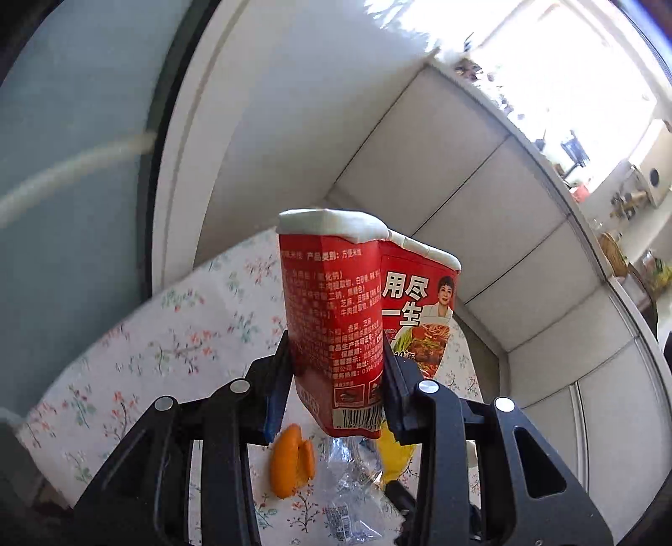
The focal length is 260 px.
The distance of the crushed red noodle cup seen at (x=336, y=319) from the spot at (x=278, y=144) is about 51.6cm.
The distance separating the spot at (x=214, y=468) and the spot at (x=131, y=230) is roughly 24.1cm.
The crushed red noodle cup seen at (x=336, y=319) is at a depth of 7.9cm.
From the camera's viewpoint, the closer of the spot at (x=214, y=468) and the spot at (x=278, y=144) is the spot at (x=214, y=468).
From the viewpoint of this photo, the spot at (x=399, y=281) is 12.6cm away.
The spot at (x=131, y=230) has a depth from the camera of 19.0cm.
distance from the spot at (x=225, y=255) to the spot at (x=352, y=134) is roughly 65.4cm
As the crow flies, the spot at (x=399, y=281) to the spot at (x=197, y=312) is 24.0cm.
